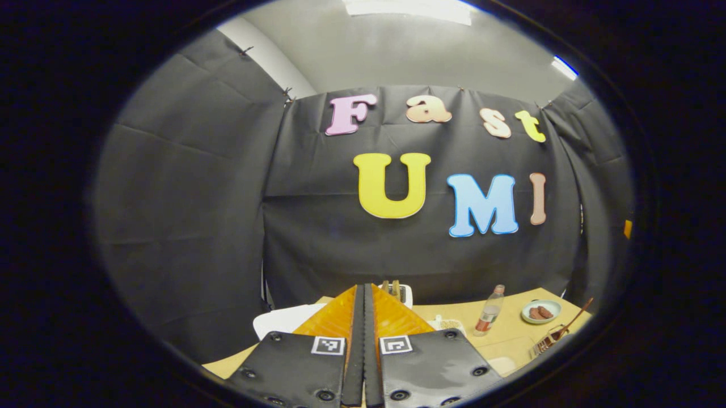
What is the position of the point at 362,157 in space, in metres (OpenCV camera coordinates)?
(-0.009, -0.259, 0.823)

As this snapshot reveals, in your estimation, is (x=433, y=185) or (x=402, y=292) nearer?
(x=402, y=292)

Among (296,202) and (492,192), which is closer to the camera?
(492,192)

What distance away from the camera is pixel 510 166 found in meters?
0.691

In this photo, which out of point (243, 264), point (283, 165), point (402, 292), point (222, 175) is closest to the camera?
point (402, 292)

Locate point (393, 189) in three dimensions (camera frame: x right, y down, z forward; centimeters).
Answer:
(13.0, -8.4, 79.3)

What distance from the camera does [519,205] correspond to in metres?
0.653

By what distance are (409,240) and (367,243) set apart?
18.2 cm

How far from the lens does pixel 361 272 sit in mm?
772

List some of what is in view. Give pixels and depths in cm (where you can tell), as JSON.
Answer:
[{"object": "white rice cooker", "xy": [283, 319]}, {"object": "spoon", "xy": [562, 331]}, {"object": "small bottle", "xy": [489, 316], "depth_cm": 33.3}]

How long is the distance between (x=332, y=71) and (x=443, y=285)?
3.138 m

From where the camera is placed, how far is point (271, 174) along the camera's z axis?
3.033ft

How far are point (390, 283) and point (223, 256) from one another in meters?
0.787

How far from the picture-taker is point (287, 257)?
0.835 metres

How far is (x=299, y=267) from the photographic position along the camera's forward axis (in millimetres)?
822

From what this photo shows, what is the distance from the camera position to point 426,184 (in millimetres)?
770

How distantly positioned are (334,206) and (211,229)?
1.947 ft

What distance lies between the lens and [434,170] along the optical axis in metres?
0.774
